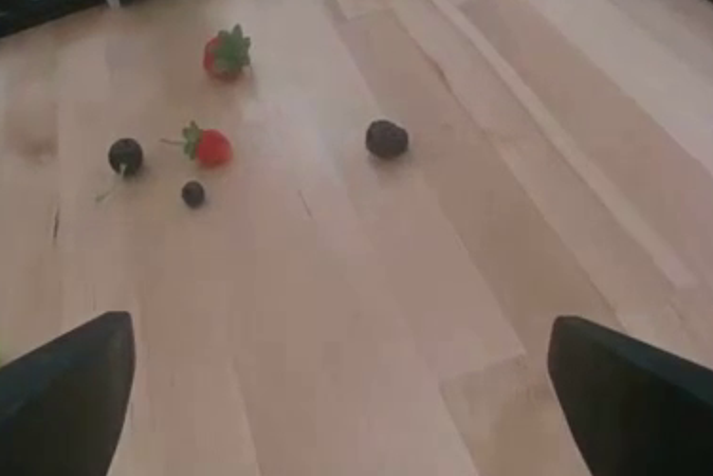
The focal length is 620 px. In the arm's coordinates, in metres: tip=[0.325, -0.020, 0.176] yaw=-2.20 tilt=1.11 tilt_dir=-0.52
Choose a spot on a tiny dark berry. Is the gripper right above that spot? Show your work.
Tiny dark berry: at (385, 141)
Where the gripper would land: below the picture
Offset right in the picture ≈ 0.019 m
Offset up in the picture ≈ 0.256 m
Picture right, in the arm's axes = (cos(yaw), sin(yaw)) = (cos(-2.20), sin(-2.20)) = (-0.589, -0.808)
Picture up, in the arm's axes = (-sin(yaw), cos(yaw)) = (0.808, -0.589)
Move = offset right * picture right + offset up * picture up = 0.019 * (-0.589, -0.808) + 0.256 * (0.808, -0.589) = (0.196, -0.166) m
Goal = tip + move = (0.325, -0.020) + (0.196, -0.166) = (0.521, -0.186) m
Length of the move = sqrt(0.196^2 + (-0.166)^2) = 0.257 m
Lined up (within 0.02 m)? 0.257 >= 0.02, so no
